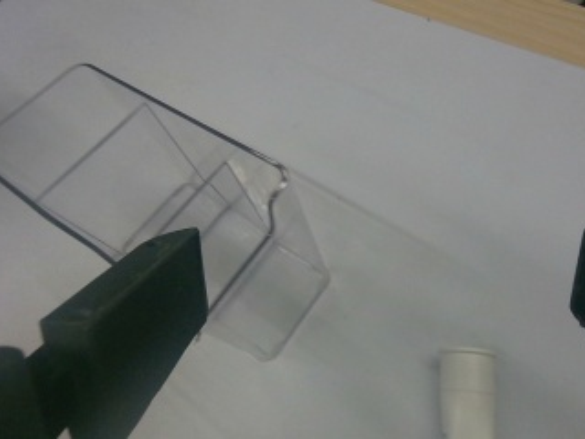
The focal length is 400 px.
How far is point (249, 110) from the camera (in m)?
0.301
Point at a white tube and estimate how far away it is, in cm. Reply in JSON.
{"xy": [468, 388], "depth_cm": 18.7}
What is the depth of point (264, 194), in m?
0.263
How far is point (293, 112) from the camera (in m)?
0.295
